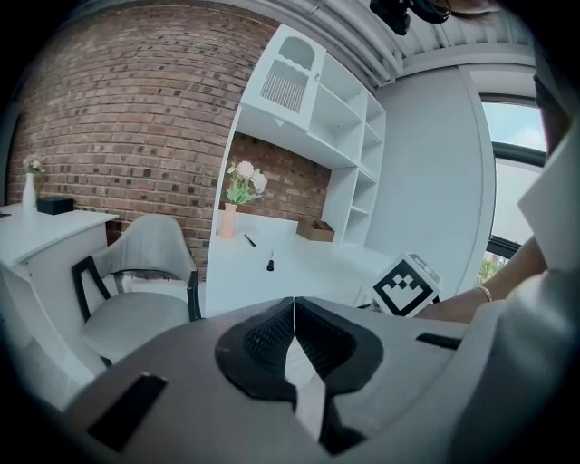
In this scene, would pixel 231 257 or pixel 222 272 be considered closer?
pixel 222 272

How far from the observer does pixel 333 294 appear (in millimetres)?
299

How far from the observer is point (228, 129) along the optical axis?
631 mm

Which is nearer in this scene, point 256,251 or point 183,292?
point 256,251

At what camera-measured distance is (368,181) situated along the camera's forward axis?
92.2 centimetres

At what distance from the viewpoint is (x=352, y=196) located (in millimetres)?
787

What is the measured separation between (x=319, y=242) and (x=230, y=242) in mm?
505

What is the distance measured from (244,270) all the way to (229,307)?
0.412ft

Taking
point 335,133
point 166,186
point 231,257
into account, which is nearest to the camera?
point 231,257

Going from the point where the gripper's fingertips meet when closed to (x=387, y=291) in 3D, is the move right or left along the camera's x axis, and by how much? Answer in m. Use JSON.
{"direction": "right", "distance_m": 0.110}

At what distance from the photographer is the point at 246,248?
1.455ft

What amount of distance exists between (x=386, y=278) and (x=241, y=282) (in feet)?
0.810

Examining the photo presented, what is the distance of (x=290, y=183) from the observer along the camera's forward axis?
90.1 cm

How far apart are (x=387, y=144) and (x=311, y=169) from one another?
74.0 cm

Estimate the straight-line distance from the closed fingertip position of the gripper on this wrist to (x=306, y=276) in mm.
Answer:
246

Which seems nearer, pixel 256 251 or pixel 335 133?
pixel 256 251

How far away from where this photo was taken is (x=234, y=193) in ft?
1.534

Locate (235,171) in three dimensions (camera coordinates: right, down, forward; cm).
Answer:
(-19.5, -20.4, 43.6)

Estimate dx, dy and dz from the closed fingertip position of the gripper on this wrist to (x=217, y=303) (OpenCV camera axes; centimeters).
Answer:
(-12.2, 5.9, 7.2)

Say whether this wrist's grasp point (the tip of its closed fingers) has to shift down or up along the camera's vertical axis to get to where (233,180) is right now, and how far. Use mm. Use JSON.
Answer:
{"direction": "up", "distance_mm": 228}

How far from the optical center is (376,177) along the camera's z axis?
900mm

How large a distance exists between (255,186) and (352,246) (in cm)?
72.7

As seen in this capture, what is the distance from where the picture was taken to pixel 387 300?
13.7cm

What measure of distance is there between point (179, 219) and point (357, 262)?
3.047ft

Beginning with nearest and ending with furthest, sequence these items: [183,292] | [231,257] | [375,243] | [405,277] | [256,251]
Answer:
[405,277] → [231,257] → [256,251] → [183,292] → [375,243]

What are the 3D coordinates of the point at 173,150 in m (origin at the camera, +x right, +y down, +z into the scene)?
(-0.615, -0.416, 0.524)

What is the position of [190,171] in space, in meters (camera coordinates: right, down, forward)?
(-0.534, -0.312, 0.600)
